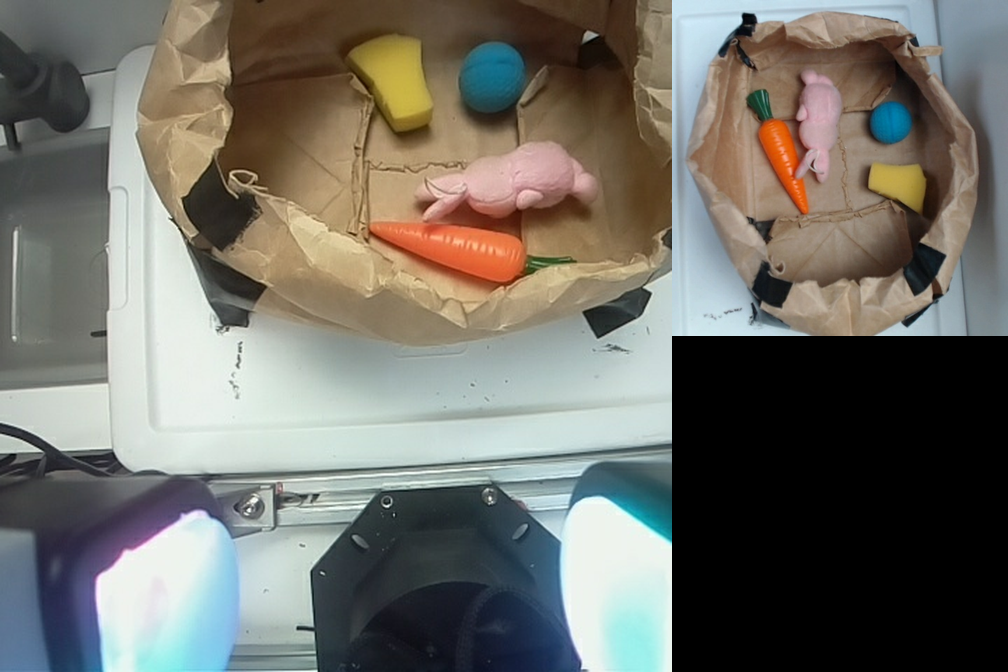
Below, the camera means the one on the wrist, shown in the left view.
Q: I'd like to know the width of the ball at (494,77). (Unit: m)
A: 0.042 m.
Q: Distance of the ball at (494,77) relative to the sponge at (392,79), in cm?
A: 6.2 cm.
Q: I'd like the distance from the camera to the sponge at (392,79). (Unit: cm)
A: 27.8 cm.
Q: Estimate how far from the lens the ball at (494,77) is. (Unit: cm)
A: 27.1 cm.
